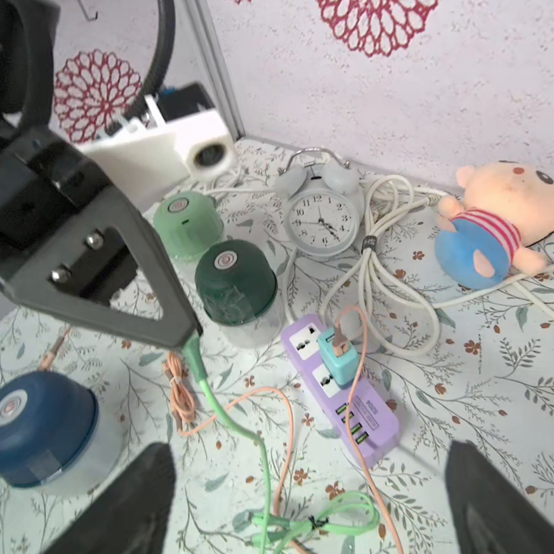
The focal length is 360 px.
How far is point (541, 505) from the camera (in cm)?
29.8
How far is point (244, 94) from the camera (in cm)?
79.3
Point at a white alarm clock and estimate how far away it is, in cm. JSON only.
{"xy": [320, 217], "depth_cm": 48.9}
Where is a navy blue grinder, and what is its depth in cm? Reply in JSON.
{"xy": [32, 430], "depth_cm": 30.8}
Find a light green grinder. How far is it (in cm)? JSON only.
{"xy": [187, 222], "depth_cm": 46.9}
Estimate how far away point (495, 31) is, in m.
0.448
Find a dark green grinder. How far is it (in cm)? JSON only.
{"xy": [235, 279], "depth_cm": 38.1}
